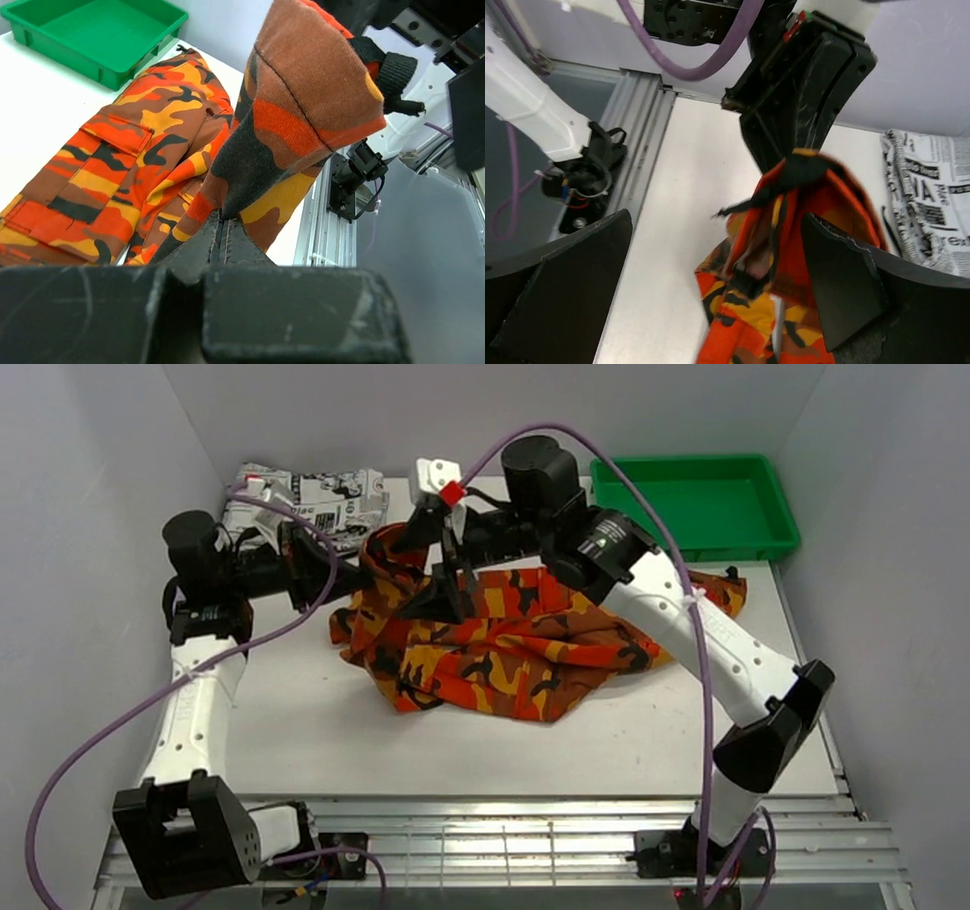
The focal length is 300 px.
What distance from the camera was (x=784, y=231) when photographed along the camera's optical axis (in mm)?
157

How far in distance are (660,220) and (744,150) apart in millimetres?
231

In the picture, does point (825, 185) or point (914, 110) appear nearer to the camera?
point (825, 185)

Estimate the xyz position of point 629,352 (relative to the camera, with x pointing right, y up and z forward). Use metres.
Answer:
(-0.146, -0.248, 0.440)

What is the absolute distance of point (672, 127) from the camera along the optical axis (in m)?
0.65

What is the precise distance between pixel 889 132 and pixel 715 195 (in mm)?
417

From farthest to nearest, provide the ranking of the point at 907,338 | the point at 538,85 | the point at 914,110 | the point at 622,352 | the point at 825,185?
the point at 914,110 → the point at 622,352 → the point at 538,85 → the point at 825,185 → the point at 907,338

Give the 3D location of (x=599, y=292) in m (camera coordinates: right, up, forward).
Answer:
(-0.050, -0.041, 0.114)

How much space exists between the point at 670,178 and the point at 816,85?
0.43m

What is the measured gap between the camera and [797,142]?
8.16 inches

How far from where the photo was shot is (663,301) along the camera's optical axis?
0.48 meters

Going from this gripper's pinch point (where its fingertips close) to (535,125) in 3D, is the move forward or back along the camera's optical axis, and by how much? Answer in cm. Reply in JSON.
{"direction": "forward", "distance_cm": 21.6}

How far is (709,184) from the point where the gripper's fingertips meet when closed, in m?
0.44

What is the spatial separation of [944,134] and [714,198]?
0.60 m

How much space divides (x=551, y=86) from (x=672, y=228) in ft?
1.47

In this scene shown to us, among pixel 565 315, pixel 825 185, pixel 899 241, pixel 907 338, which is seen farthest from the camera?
pixel 899 241

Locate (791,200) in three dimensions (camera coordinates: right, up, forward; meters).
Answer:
(0.033, -0.007, 0.155)

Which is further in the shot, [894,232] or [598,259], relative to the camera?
[894,232]

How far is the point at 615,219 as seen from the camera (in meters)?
0.13

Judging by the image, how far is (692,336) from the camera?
0.46 m

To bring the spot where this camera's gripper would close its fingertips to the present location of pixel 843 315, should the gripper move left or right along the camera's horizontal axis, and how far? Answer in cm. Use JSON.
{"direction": "right", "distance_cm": 4.5}

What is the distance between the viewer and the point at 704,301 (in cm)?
47.8

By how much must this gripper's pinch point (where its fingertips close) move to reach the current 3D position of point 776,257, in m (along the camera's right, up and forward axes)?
(0.032, -0.020, 0.004)

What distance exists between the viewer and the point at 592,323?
109 mm

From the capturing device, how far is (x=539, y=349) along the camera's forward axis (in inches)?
3.12

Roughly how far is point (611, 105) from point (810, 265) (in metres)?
0.64

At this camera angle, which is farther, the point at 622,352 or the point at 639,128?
the point at 639,128
